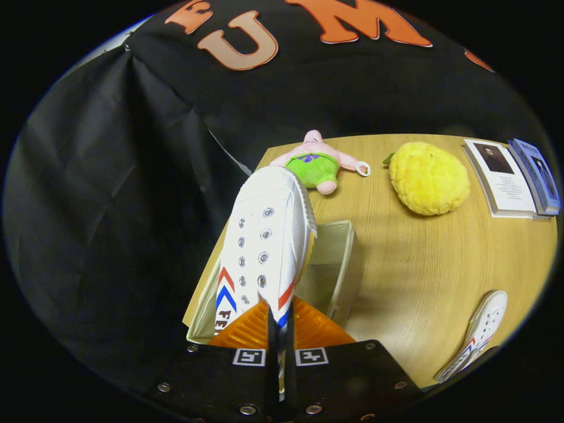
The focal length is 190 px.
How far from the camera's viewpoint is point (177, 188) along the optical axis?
2.834 feet

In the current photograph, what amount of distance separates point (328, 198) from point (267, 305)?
409mm

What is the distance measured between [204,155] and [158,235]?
1.754ft

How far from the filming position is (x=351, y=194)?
0.460 metres

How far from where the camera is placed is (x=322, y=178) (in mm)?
441

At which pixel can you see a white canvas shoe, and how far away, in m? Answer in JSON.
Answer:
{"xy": [264, 247], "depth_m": 0.133}

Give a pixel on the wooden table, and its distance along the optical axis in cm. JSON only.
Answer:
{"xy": [429, 270], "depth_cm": 26.1}

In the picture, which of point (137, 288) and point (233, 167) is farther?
point (233, 167)

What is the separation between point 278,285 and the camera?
114 millimetres

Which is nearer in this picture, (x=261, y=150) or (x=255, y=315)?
(x=255, y=315)

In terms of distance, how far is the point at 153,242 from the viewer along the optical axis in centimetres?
75.2

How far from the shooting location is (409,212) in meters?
0.349

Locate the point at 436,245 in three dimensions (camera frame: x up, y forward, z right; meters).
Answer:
(-0.070, 0.279, 0.297)

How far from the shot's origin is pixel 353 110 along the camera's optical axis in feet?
1.897

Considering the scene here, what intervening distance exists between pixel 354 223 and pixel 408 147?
0.768 ft

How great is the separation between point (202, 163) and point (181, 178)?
159mm

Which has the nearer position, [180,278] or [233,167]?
[180,278]

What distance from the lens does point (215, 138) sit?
0.992 meters

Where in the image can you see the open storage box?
[341, 264]

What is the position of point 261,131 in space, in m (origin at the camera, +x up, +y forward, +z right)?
(0.449, 0.872, -0.102)

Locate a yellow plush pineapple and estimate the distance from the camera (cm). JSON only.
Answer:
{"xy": [427, 178], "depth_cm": 26.4}
